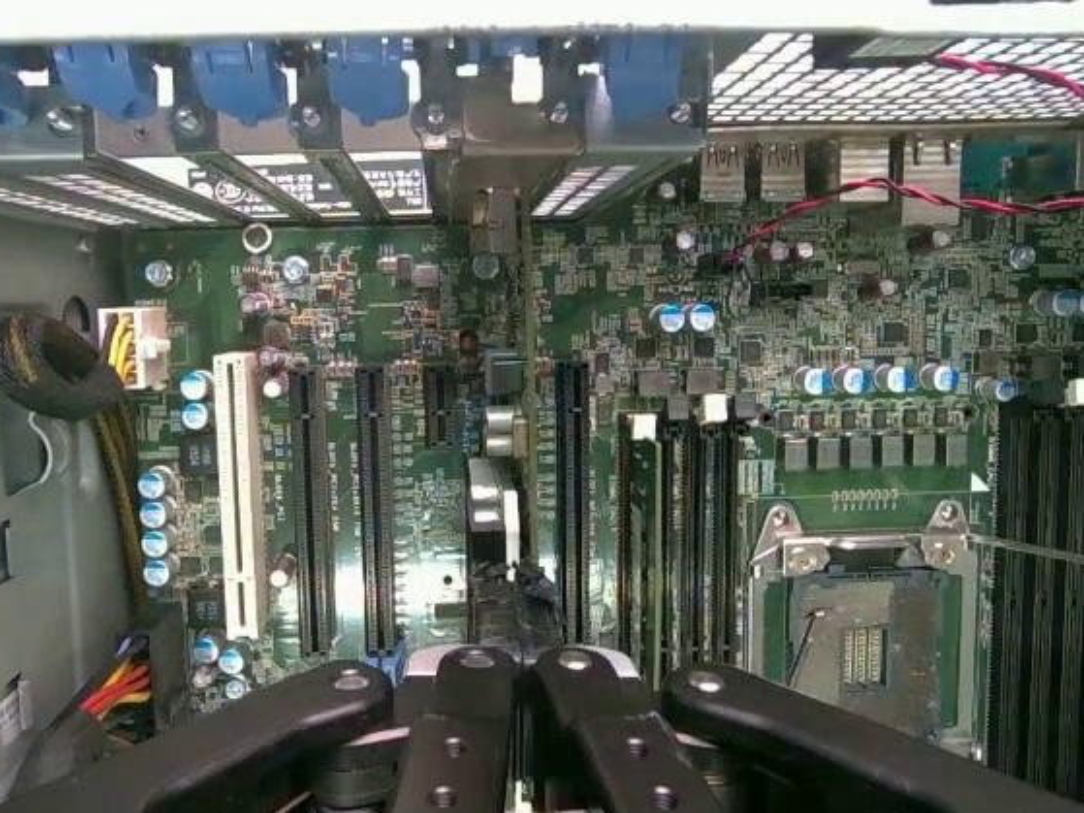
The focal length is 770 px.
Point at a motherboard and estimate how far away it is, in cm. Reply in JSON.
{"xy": [728, 429], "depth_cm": 23.5}
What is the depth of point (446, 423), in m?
0.235
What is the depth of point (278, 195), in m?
0.177
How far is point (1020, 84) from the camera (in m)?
0.166
